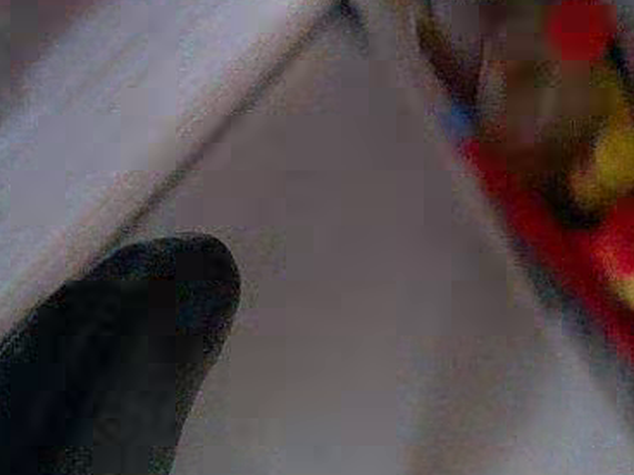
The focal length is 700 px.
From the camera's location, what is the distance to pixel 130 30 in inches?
25.98

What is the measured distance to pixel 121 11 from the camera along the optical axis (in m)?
0.661

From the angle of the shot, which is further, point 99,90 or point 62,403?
point 99,90

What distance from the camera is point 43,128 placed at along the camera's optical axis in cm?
64.8

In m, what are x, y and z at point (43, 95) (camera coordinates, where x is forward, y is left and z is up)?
(0.653, 0.248, 0.131)

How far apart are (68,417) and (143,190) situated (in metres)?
0.642

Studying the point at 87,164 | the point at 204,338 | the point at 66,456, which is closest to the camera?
the point at 66,456

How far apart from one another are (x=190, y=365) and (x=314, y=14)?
0.686m

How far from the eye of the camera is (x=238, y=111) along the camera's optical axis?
0.725 m

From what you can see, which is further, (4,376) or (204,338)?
(204,338)

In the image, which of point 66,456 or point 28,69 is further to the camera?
point 28,69

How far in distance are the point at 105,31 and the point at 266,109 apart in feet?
0.553

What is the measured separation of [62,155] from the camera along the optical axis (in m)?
0.642

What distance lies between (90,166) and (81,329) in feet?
1.970

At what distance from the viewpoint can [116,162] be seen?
25.32 inches

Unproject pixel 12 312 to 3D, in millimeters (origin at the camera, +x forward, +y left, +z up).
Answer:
(634, 261, -64)

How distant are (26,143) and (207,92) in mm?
166

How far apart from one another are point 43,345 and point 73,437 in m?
0.011

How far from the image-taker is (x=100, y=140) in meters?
0.644

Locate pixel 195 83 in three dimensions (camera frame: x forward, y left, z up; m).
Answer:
(0.654, 0.112, 0.145)

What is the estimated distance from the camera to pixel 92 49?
65.7cm

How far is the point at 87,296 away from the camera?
0.253 feet

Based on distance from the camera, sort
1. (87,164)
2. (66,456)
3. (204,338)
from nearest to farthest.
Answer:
(66,456), (204,338), (87,164)
